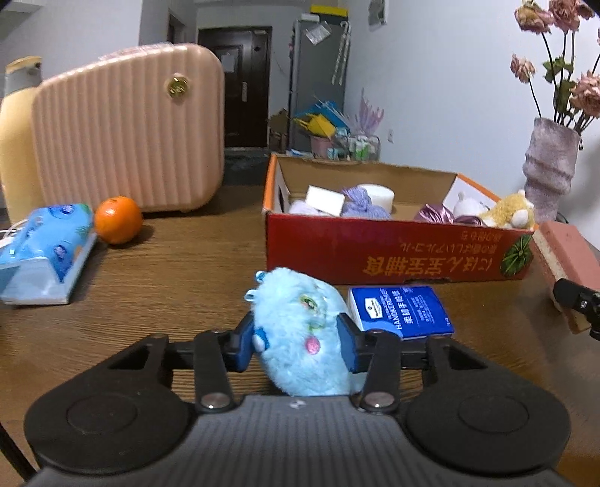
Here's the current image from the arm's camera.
**Find the distance between point x=177, y=381 and the camera. I need it in cm.**
15.9

**Estimate depth: point x=329, y=391. I need it in cm.**
12.3

**Quick one: depth of point x=428, y=275 (cm)?**
26.0

**Report the point-to-point distance between point x=326, y=106 and point x=177, y=381. I need it in cm.**
254.1

**Now find how far point x=329, y=391 is from point x=197, y=357. I need it in cm.**
7.1

**Depth of point x=326, y=106 from the viewer (cm)?**
227.1

**Tell me how far into the scene point x=116, y=87 sits, measured from the camera. I need it in cm.**
25.4

**How far off is point x=141, y=147 from whoever took this picture (cm)?**
30.5

